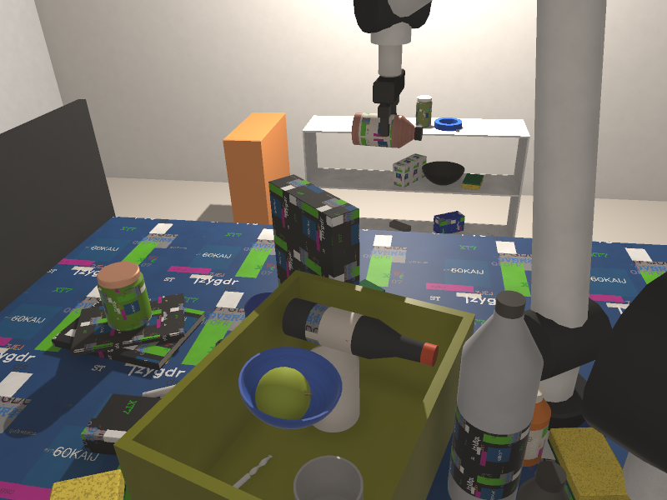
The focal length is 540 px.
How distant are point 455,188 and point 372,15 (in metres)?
1.403

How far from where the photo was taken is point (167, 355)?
973mm

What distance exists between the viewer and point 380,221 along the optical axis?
8.513ft

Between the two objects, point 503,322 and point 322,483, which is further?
point 322,483

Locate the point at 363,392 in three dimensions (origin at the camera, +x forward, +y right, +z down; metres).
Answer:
(0.888, 0.048, 0.232)

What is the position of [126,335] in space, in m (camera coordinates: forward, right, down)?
(1.001, -0.382, 0.157)

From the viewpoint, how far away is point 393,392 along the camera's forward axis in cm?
88.4

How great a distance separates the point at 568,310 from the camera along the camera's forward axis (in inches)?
29.24

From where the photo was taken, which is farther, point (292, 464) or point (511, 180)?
point (511, 180)

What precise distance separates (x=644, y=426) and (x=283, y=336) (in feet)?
2.172

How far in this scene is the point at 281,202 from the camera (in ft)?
3.143

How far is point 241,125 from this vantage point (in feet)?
8.778

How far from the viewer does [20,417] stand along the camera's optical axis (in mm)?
866

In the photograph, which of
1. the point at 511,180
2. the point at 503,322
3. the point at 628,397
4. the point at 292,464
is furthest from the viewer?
the point at 511,180

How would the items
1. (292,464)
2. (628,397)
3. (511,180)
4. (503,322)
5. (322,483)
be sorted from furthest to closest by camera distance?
(511,180)
(292,464)
(322,483)
(503,322)
(628,397)

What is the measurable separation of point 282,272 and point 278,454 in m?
0.366

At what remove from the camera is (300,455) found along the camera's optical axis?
78.2 centimetres

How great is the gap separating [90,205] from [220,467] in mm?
896

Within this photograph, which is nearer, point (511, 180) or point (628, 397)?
point (628, 397)

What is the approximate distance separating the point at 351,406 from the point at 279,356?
134 millimetres

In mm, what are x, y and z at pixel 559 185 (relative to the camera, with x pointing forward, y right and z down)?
(688, 286, -82)

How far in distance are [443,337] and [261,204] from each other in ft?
6.282

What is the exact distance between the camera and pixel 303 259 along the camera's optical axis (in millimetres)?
959
